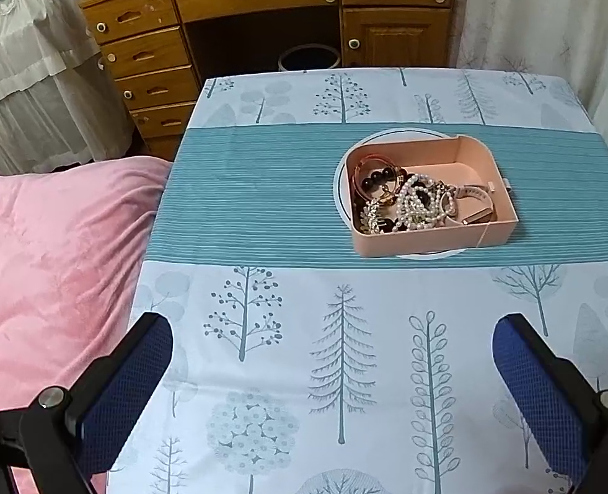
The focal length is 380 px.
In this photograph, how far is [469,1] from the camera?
791 millimetres

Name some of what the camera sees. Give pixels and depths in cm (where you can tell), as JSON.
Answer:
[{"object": "white plate", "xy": [339, 186]}, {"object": "pink tray", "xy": [484, 166], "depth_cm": 42.1}, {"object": "jewelry", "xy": [411, 201], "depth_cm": 41.6}, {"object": "worktop", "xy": [330, 377], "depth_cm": 35.2}]

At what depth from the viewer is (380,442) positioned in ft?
1.029

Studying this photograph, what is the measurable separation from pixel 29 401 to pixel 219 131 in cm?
55.9

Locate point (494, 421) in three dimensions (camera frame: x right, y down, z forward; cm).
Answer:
(17.7, 17.2, 30.3)

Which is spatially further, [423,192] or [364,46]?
[364,46]

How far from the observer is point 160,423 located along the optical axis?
0.343 metres

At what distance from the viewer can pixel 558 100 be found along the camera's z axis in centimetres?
50.4

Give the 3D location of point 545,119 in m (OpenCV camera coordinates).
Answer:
(0.380, -0.194, 0.487)

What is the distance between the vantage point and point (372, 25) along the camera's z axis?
991 mm

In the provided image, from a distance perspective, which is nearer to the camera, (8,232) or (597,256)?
(597,256)

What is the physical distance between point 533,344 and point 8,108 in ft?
5.594

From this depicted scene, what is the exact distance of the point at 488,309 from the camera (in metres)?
0.361

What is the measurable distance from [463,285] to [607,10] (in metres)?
0.532

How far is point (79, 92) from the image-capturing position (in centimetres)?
111.6

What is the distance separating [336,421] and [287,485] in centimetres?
7.9

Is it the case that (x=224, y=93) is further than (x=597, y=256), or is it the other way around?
(x=224, y=93)

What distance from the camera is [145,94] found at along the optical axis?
1.233 meters
